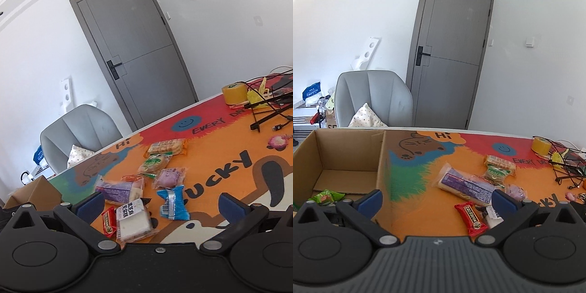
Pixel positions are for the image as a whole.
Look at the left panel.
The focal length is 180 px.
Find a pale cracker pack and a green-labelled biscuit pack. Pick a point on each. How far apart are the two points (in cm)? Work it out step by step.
Pale cracker pack: pixel (167, 146), depth ≈ 39.0 cm
Green-labelled biscuit pack: pixel (153, 164), depth ≈ 35.6 cm
Offset across the image ≈ 4.5 cm
Depth offset = 39.0 - 35.6 = 3.4 cm
Distance = √(offset across the image² + depth offset²) = √(4.5² + 3.4²) = 5.6 cm
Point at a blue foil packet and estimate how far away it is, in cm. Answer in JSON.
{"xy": [172, 203], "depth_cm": 24.6}
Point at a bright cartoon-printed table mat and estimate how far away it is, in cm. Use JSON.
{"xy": [239, 184], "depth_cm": 25.4}
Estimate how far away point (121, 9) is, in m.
1.42
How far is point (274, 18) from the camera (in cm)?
47.9
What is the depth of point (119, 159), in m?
0.49
